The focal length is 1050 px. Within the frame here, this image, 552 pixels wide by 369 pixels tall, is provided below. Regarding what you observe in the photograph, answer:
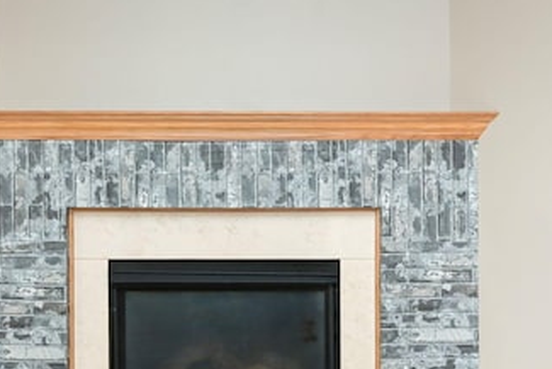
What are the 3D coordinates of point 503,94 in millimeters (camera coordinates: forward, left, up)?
(4132, -875, 346)

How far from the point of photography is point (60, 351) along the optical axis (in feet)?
13.6

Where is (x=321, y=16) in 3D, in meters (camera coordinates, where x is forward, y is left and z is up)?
(4.32, -0.18, 0.68)

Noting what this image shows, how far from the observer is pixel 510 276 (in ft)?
13.5

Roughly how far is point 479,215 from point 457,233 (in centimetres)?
11

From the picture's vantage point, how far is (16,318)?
13.5 feet

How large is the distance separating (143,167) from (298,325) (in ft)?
2.99

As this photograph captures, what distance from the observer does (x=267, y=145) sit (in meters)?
4.18

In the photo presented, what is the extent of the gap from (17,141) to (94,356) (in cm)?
91

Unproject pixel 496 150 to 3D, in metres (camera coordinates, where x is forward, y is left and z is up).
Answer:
(4.16, -0.86, 0.13)

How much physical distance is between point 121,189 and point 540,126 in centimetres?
163

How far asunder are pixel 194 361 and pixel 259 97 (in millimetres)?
1116

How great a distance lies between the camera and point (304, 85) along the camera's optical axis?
432 centimetres

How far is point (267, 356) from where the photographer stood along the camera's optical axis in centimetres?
433

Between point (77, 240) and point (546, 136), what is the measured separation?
6.12 ft

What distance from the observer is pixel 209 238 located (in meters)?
4.24

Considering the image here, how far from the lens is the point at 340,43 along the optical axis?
4.32 metres

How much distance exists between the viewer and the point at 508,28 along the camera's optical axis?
4121 mm
